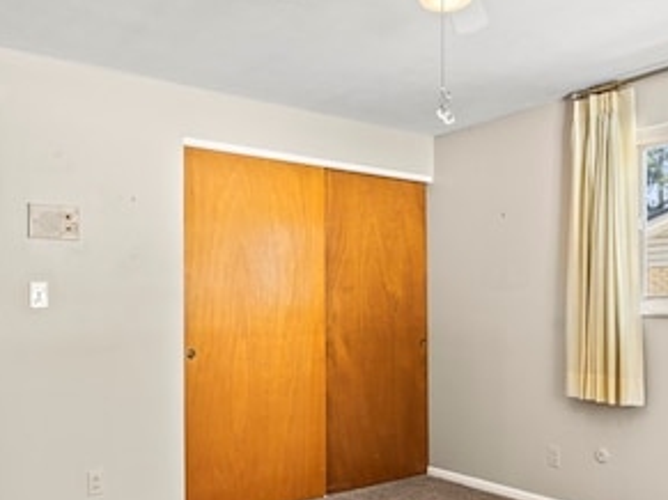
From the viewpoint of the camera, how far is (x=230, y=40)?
128 inches

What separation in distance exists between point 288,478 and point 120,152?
2.04 m

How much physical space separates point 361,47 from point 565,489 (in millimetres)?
2594

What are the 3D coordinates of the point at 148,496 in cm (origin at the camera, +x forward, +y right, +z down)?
(355, -95, 127)

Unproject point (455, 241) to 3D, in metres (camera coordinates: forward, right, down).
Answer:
(4.71, 0.81, -0.04)

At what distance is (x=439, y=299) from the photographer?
15.7ft

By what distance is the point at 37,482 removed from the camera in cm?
325

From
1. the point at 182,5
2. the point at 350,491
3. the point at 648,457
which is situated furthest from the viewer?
the point at 350,491

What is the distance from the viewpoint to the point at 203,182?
3.98 metres

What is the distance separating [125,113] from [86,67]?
266mm

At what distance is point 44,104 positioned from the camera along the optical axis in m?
3.48

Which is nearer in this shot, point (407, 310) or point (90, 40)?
point (90, 40)

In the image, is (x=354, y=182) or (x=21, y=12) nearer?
(x=21, y=12)

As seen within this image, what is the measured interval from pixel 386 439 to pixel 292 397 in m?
0.79

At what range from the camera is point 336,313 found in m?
4.46

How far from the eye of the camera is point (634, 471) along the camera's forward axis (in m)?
3.51

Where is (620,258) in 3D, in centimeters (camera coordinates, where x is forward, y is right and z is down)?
(355, 145, 5)

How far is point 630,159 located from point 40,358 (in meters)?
3.05

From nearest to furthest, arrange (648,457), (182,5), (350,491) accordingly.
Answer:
(182,5), (648,457), (350,491)

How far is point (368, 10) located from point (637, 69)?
5.02 feet

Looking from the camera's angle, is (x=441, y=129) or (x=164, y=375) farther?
(x=441, y=129)

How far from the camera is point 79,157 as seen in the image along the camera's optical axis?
11.7ft

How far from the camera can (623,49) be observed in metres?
3.32
